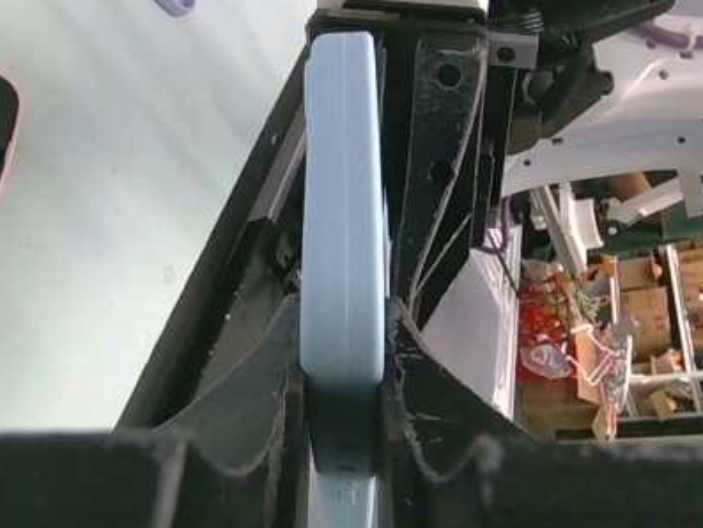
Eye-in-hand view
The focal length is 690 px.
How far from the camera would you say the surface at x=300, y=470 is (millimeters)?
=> Approx. 91 millimeters
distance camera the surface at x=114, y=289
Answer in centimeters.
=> Approx. 39.5 centimeters
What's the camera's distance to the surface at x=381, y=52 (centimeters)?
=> Approx. 23.3 centimeters
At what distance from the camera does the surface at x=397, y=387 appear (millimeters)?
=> Approx. 94 millimeters
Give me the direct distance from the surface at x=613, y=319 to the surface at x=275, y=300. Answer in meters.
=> Approx. 4.076 meters
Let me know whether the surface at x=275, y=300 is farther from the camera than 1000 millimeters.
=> No
